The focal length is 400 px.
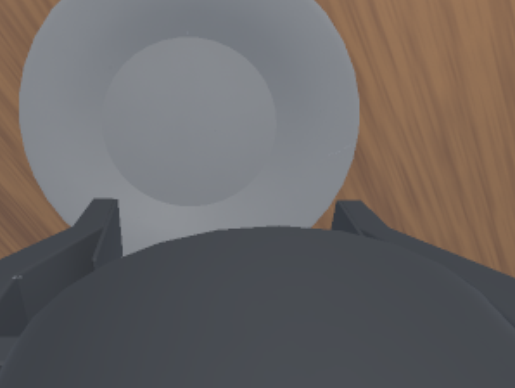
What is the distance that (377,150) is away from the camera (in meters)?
0.22

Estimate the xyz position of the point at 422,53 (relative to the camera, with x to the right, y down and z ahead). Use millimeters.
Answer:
(73, -65, 198)

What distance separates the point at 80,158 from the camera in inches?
7.42

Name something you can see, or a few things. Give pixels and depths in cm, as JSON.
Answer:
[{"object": "plate", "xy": [189, 98], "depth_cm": 18.9}]

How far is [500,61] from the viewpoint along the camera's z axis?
0.20 metres

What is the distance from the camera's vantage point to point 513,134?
8.77 inches

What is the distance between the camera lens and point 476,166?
0.752 feet

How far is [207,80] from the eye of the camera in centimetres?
18.6

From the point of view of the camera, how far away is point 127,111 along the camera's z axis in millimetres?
187

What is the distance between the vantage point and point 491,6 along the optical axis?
0.632 feet
